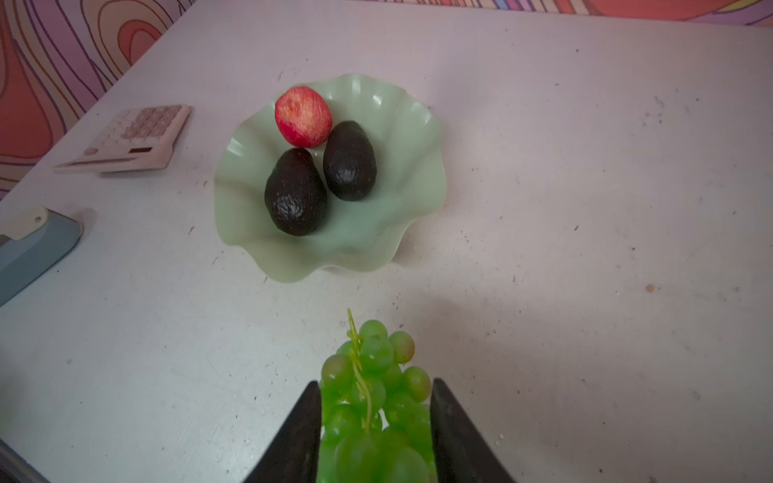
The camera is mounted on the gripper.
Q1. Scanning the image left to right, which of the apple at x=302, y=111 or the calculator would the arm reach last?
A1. the apple

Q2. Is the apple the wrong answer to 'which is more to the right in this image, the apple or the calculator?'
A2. no

